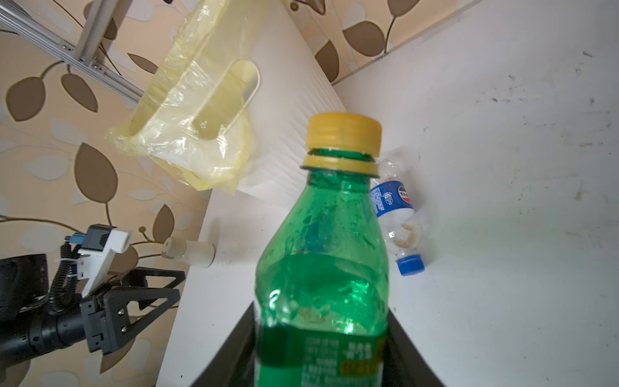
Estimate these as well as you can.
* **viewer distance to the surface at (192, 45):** 37.0cm
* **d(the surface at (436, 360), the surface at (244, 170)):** 30.4cm
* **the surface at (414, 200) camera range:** 32.6cm
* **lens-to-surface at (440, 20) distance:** 43.1cm
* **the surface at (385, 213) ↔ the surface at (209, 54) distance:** 25.1cm
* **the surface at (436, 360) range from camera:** 24.5cm
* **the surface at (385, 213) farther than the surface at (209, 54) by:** 9.8cm
